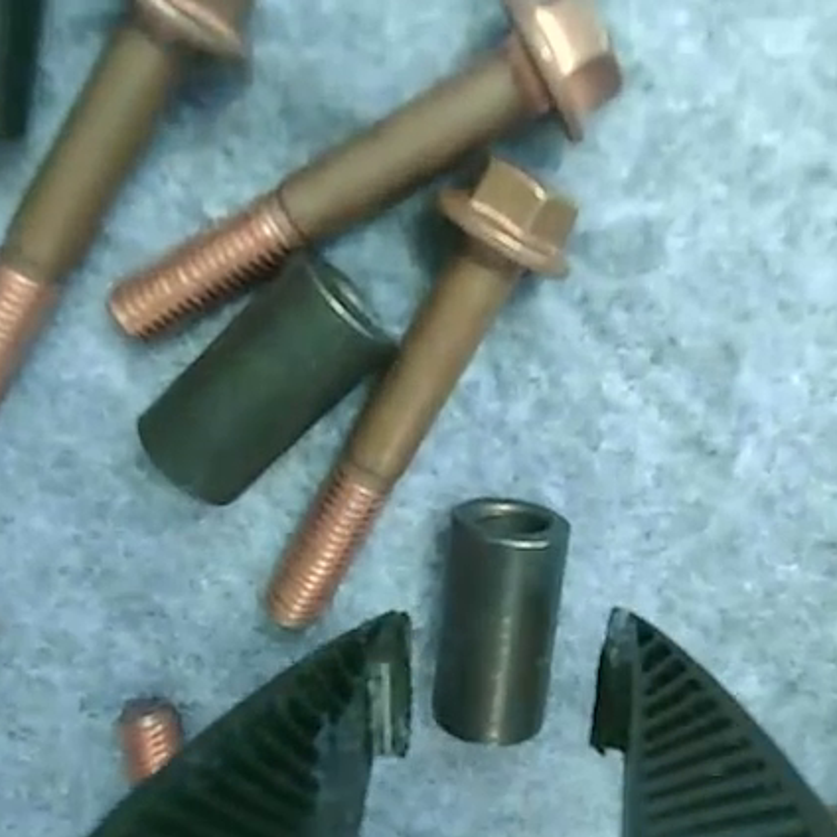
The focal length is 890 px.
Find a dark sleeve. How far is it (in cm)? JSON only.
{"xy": [496, 618], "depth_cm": 12.9}
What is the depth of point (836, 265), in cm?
12.7
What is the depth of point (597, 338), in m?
0.130
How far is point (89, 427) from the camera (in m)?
0.134
